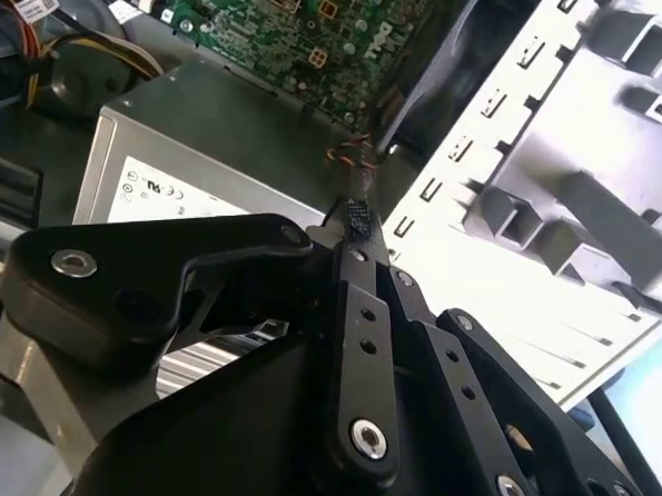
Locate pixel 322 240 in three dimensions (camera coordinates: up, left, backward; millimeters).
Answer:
(2, 3, -131)

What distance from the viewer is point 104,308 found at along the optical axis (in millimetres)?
67

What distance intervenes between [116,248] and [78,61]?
32.8 centimetres

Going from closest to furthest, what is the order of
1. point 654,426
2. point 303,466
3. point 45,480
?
point 303,466, point 45,480, point 654,426

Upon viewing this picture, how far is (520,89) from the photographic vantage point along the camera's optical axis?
0.172 m

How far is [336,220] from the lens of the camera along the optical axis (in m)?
0.148

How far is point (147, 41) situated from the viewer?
322 millimetres

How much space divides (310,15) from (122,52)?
14.1cm

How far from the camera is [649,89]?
321 mm

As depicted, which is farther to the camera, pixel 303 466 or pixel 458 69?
pixel 458 69

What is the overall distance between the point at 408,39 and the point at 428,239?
188 millimetres

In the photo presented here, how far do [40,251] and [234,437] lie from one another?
43 millimetres

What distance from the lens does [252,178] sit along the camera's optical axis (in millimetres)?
215

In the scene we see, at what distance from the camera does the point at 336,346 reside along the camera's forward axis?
7.9 cm

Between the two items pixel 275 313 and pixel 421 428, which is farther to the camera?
pixel 275 313

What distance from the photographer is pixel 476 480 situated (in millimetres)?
63

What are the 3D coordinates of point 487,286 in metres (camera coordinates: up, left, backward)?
(-0.038, -0.156, -0.434)

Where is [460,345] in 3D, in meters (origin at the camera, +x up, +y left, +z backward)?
(-0.022, -0.029, -0.097)

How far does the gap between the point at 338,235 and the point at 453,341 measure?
54 millimetres

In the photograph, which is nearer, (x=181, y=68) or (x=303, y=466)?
(x=303, y=466)

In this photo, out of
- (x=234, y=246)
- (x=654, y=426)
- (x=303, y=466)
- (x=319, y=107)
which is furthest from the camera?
(x=654, y=426)

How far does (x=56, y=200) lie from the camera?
256 mm

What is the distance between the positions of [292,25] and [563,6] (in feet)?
0.650
